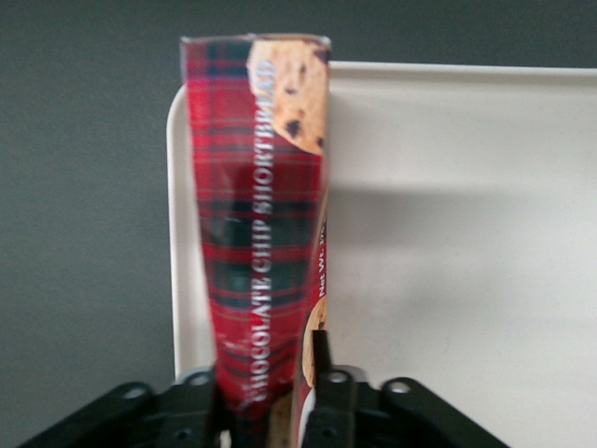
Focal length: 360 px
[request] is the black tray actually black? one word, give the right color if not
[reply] White
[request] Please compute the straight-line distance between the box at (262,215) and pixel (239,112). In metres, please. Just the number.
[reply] 0.027
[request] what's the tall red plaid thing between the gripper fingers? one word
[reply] Box
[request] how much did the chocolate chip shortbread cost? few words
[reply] Can't tell from the photo
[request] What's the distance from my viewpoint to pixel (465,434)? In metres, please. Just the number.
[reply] 0.088
